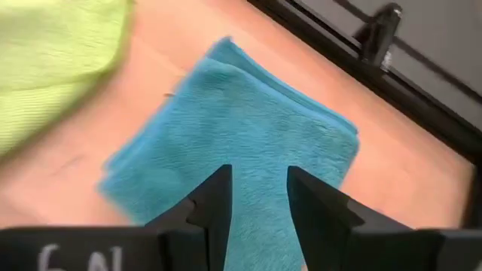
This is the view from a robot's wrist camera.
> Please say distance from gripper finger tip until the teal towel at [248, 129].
roughly 8.7 centimeters
